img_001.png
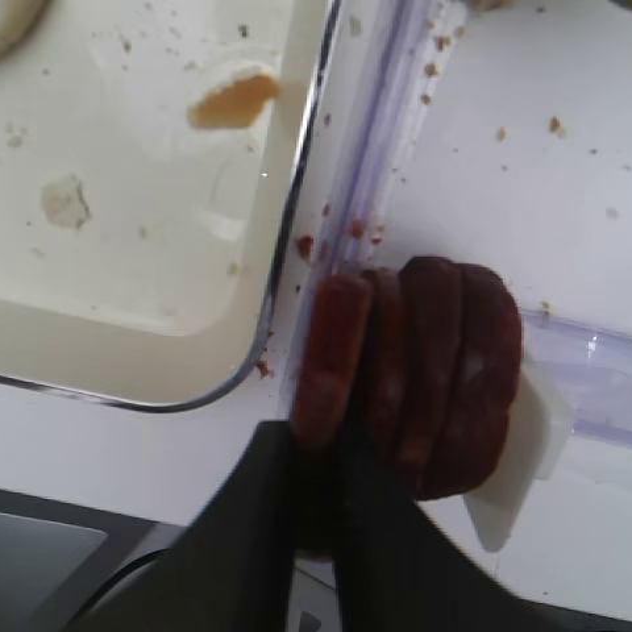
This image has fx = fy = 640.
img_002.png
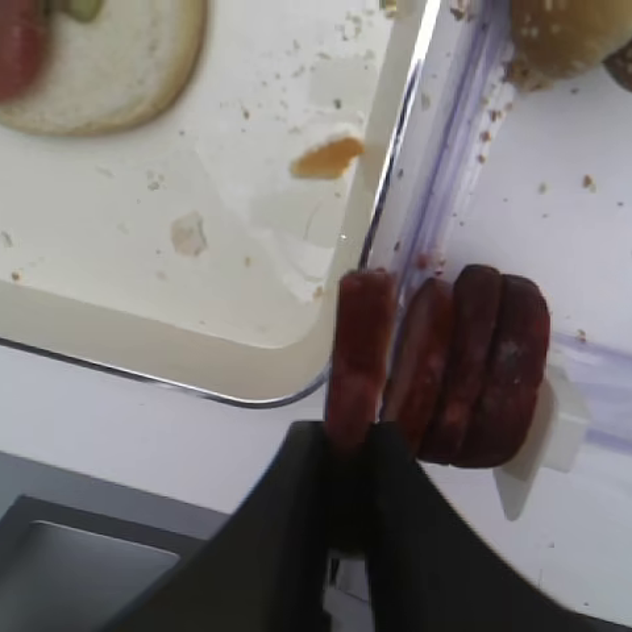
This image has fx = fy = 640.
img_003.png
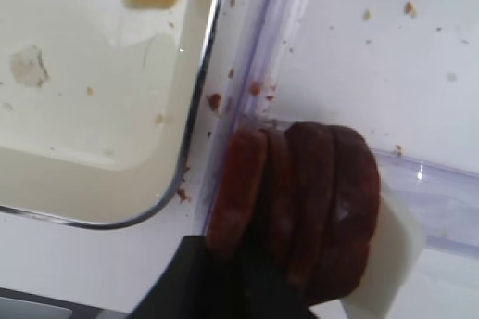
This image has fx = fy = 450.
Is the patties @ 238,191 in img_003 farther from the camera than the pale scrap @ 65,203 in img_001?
No.
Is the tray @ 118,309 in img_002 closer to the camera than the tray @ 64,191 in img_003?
No.
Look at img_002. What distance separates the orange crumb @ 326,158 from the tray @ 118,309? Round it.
4 inches.
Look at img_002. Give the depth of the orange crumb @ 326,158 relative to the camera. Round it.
8 inches.
